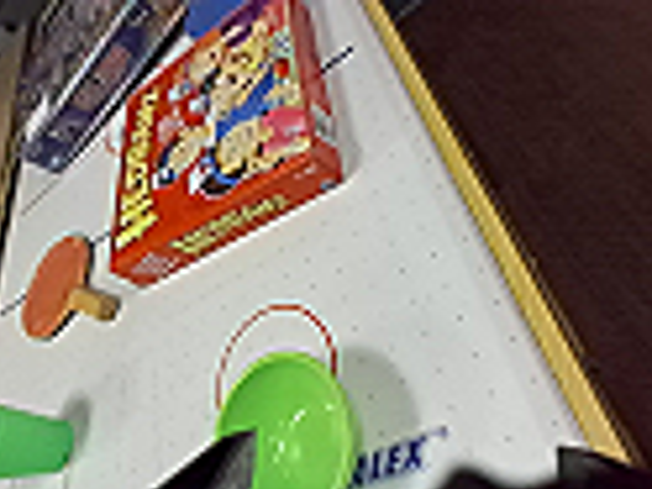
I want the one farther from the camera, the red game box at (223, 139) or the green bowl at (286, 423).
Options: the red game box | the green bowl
the red game box
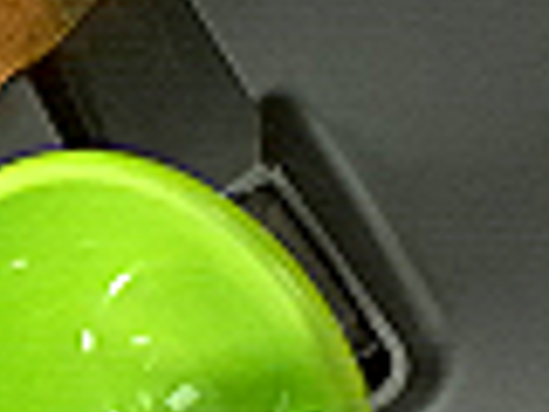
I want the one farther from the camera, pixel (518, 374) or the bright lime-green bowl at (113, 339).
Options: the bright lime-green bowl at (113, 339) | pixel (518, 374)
pixel (518, 374)
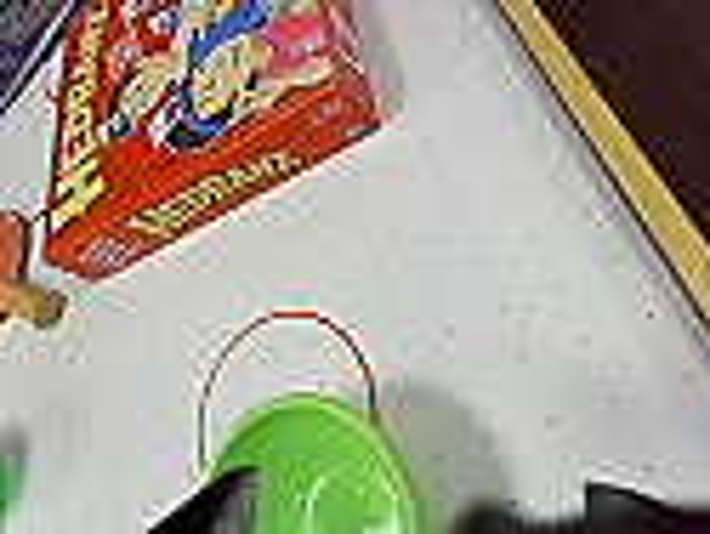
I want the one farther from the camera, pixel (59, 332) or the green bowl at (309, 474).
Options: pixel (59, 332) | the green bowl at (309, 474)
pixel (59, 332)
